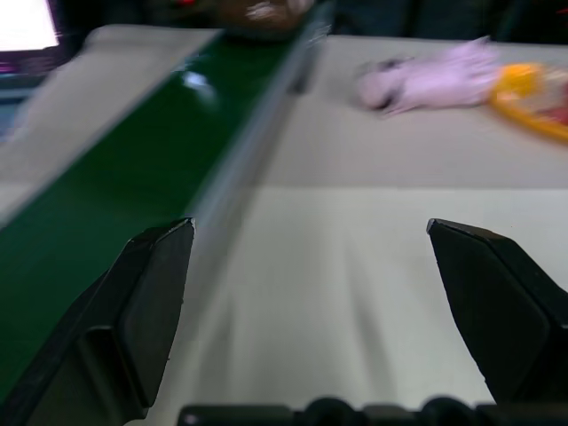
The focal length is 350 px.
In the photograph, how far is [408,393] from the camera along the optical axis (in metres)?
0.175

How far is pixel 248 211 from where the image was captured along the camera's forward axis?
268 millimetres

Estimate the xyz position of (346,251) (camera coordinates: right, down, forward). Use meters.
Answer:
(0.044, 0.025, 0.240)

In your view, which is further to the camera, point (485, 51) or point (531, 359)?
point (485, 51)

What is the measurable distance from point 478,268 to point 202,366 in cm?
15.4

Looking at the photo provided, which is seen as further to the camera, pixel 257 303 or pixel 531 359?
pixel 257 303

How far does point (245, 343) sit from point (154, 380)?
0.424 feet

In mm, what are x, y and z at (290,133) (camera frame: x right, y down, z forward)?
(8, -78, 338)

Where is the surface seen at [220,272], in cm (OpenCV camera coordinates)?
(-4.1, 3.8, 22.9)

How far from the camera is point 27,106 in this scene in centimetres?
33.5

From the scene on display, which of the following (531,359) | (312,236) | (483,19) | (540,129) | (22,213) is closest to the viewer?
(531,359)

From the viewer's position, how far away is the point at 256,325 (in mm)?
203

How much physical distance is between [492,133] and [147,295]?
375mm

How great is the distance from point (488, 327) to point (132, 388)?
0.243 ft

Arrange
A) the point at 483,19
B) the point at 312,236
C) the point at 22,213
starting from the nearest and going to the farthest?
the point at 22,213
the point at 312,236
the point at 483,19

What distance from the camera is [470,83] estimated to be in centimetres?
34.7

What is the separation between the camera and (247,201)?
276mm

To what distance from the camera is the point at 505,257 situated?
0.240 ft

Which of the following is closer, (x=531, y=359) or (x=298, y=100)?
(x=531, y=359)

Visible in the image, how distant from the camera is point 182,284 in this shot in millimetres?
93

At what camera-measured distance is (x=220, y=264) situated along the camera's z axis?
0.234m

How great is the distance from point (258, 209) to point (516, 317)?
21.2cm

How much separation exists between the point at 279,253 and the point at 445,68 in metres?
0.256
